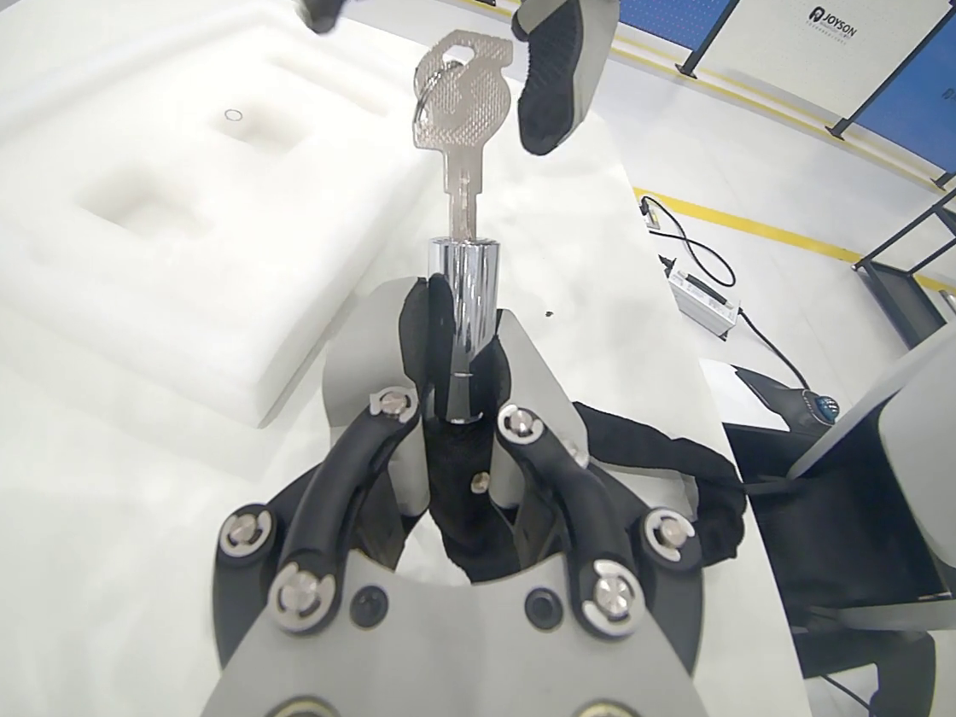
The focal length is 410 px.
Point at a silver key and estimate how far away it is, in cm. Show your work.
Position in the image: (463, 107)
Edges: (413, 133), (491, 136)
Size in pixels = sqrt((491 - 413)^2 + (136 - 133)^2) = 78 px
Actual size: about 1.9 cm
Distance = focal length * actual size / size in pixels = 410 * 1.9 / 78 = 10.0 cm
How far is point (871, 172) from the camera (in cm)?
252.7
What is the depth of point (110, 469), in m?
0.155
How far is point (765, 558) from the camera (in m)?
0.222
